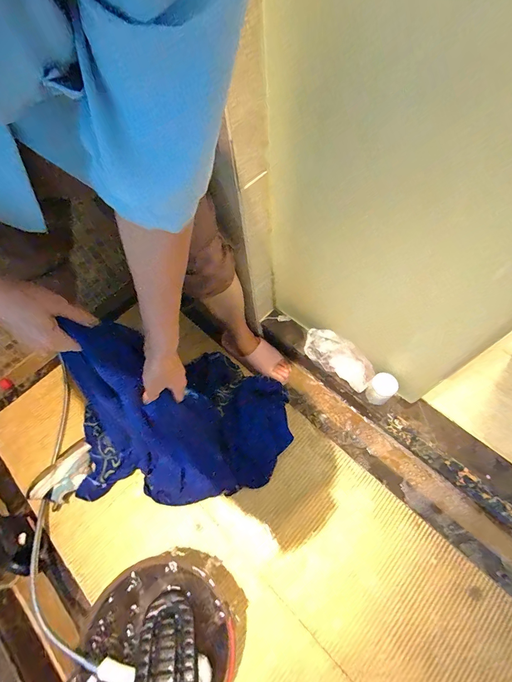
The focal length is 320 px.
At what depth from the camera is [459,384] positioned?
0.949 m

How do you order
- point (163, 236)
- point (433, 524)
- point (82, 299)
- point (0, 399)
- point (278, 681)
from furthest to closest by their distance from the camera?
point (0, 399), point (433, 524), point (278, 681), point (82, 299), point (163, 236)

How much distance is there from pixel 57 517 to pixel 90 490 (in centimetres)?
9.9

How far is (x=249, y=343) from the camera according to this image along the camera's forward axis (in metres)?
0.898

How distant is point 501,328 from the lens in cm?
49.1

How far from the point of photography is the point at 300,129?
1.533 feet

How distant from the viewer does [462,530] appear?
0.745 meters

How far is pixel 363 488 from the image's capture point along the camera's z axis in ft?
2.578

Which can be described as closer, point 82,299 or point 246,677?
point 82,299

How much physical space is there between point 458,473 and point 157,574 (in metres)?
0.699

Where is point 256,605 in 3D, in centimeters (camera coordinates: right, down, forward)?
(0.2, 58.5, 70.9)

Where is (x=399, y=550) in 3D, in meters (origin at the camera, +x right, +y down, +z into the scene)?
(0.324, 0.475, 0.725)

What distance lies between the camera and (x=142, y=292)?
42.1 cm

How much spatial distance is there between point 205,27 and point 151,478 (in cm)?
82.7

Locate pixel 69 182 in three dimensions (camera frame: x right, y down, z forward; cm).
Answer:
(-21.3, -18.1, 36.7)

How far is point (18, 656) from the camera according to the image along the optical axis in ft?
2.123

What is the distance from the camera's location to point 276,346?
1.003 metres

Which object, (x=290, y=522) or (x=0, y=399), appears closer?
(x=290, y=522)

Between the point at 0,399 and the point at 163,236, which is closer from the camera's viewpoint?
the point at 163,236

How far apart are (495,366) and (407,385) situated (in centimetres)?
36.1

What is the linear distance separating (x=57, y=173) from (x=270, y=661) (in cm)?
92.9

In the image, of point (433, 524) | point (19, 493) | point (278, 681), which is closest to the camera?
point (278, 681)

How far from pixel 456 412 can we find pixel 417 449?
22.6 centimetres
